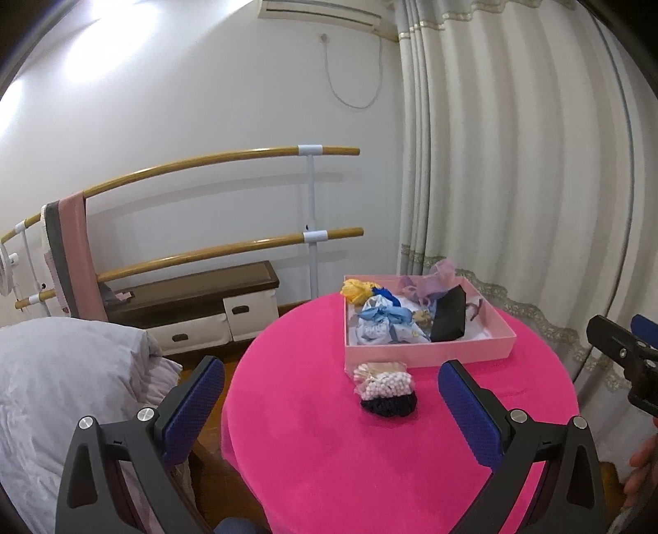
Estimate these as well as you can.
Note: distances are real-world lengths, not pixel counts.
- What's the length of the vector from the spot at pixel (x=329, y=501) to the spot at pixel (x=338, y=116)?
- ~1772 millimeters.
- How far is the spot at pixel (x=338, y=116) from me, looking through this camera?
- ~1397 millimeters.
- Estimate how far from the lens the spot at pixel (x=329, y=501) is.
- ~177 millimeters.
- Of the spot at pixel (x=152, y=334) and the spot at pixel (x=224, y=475), is the latter farther from the camera?
- No.
- How much greater is the camera distance to the spot at pixel (x=353, y=271) than to the spot at pixel (x=469, y=157)?
- ~832 millimeters.
